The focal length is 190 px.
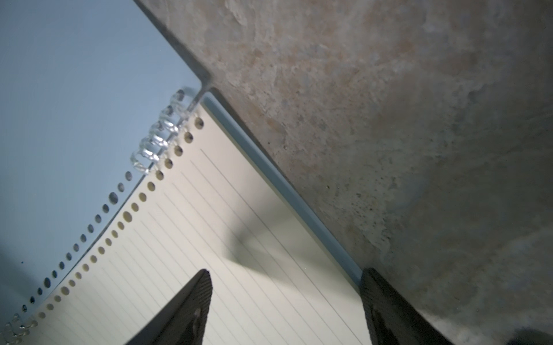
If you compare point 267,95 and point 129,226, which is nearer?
point 267,95

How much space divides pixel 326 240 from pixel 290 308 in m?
0.04

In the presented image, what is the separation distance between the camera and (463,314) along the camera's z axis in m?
0.09

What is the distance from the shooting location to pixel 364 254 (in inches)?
3.69

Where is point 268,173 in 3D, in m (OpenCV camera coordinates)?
(-0.005, 0.001, 0.097)

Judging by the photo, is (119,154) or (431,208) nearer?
(431,208)

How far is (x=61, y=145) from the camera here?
0.12 metres

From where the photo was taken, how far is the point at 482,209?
0.260 ft

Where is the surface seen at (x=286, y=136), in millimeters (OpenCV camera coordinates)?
(3, -15, 91)

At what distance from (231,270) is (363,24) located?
0.13 metres

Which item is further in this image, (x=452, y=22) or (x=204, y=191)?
(x=204, y=191)

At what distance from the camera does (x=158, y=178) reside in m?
0.11

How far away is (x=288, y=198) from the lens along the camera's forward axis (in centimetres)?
9.7

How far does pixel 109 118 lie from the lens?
11.0cm

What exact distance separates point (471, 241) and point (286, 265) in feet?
0.27

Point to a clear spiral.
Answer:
(161, 140)

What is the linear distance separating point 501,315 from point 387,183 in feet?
0.24

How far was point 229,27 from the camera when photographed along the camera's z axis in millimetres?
88
